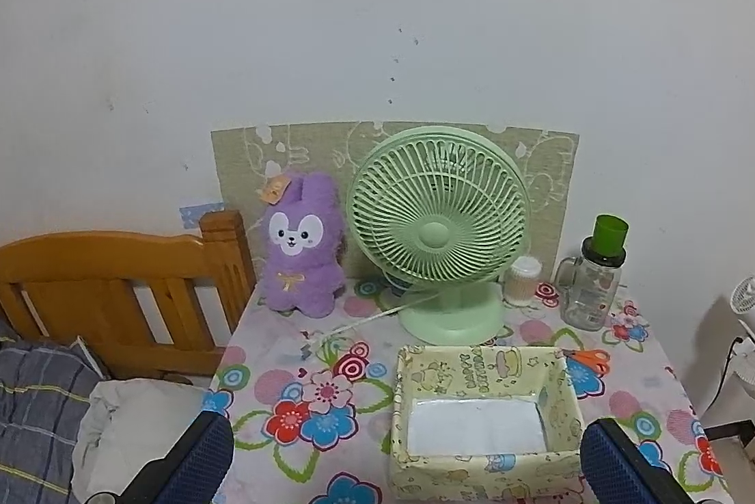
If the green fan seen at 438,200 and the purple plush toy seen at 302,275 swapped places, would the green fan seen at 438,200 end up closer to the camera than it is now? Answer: no
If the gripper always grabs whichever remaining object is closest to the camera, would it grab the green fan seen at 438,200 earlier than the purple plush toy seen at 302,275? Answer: yes
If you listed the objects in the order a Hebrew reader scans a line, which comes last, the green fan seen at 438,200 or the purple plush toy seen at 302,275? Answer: the purple plush toy
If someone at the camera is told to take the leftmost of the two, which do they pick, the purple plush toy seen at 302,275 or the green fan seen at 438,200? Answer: the purple plush toy
